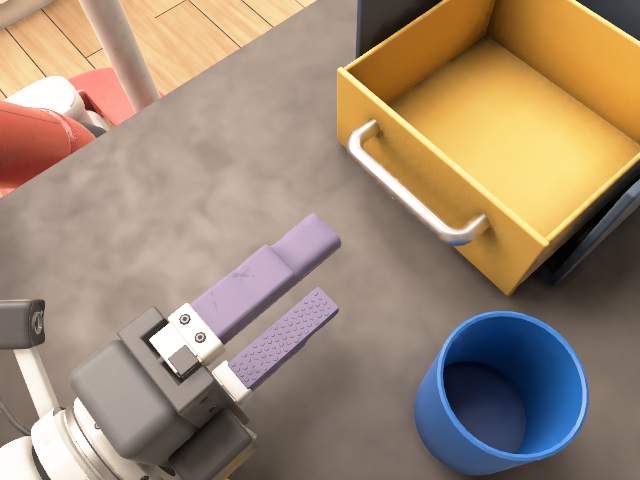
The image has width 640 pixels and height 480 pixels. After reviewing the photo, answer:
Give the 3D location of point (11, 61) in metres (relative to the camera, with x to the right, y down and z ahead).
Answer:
(-0.970, -0.561, 1.756)

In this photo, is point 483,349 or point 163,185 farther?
point 163,185

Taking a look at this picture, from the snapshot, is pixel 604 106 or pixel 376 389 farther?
pixel 604 106

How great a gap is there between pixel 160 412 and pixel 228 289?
0.06m

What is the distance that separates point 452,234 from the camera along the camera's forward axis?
0.35 meters

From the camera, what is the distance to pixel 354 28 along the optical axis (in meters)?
0.54

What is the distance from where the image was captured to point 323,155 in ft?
1.55

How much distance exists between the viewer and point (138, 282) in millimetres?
425

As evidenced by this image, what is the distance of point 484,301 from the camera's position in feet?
1.34

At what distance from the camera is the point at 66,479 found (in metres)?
0.24

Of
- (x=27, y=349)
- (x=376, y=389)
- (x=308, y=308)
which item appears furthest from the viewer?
(x=376, y=389)

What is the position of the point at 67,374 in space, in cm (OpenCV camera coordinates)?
(-17.9, 9.5, 39.5)

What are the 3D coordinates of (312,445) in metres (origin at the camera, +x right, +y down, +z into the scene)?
(-0.005, 0.136, 0.369)

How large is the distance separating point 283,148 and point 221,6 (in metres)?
1.55

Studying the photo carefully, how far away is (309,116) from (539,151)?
0.638 feet

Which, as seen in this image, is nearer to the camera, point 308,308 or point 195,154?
point 308,308

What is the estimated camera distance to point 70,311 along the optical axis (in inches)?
16.40

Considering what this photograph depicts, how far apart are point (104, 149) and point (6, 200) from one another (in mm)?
89

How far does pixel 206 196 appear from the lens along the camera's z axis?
18.02 inches

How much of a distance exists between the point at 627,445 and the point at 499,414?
0.08 metres

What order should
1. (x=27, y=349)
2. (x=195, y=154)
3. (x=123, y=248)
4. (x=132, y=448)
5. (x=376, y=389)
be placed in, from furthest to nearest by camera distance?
(x=195, y=154) > (x=123, y=248) > (x=376, y=389) > (x=27, y=349) > (x=132, y=448)

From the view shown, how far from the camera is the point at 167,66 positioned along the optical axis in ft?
5.66
